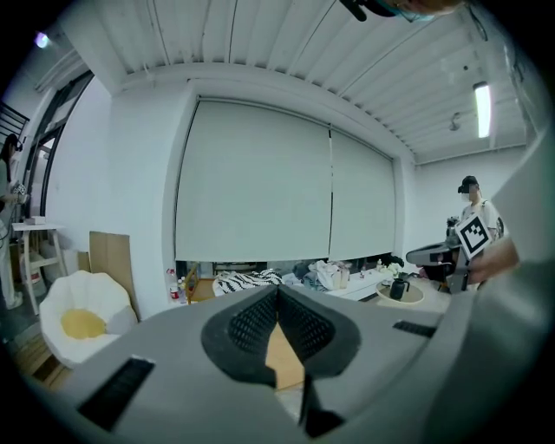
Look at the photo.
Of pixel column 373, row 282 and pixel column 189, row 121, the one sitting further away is pixel column 373, row 282.
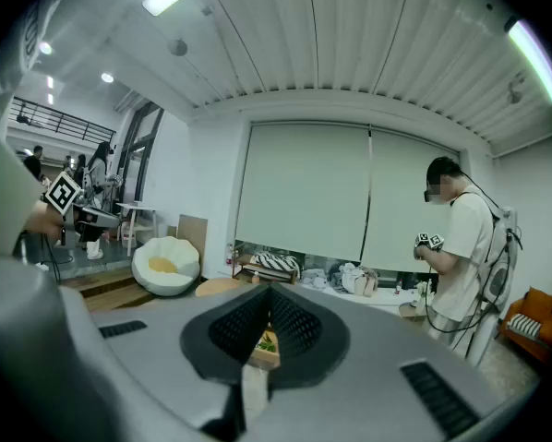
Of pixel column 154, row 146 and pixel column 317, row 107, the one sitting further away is pixel column 154, row 146.
